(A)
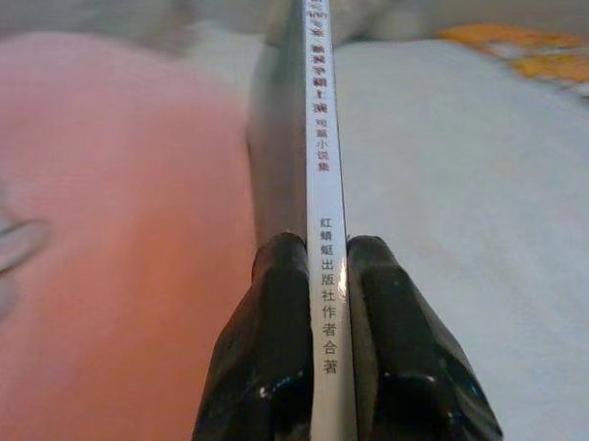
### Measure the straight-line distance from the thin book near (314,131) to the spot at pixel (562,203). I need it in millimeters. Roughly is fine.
451 mm.

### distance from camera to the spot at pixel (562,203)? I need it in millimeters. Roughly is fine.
440 mm.

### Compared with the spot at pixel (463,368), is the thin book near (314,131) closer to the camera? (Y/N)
N.

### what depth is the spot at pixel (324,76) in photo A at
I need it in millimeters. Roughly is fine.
106 mm.

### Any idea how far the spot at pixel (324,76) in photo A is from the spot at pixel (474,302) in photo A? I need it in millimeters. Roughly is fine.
266 mm.

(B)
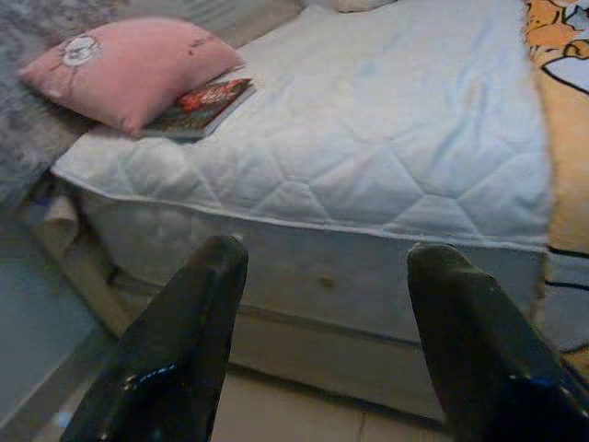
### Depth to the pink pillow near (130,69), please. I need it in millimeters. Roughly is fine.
658 mm.

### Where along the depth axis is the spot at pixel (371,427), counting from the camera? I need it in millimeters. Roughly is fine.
769 mm.

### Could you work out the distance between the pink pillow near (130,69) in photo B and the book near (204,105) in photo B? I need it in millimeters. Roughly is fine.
149 mm.

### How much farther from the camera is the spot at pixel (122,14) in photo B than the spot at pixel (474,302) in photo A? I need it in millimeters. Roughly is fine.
545 mm.

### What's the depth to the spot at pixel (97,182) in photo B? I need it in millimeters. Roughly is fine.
641 mm.

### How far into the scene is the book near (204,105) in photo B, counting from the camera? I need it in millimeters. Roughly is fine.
652 mm.

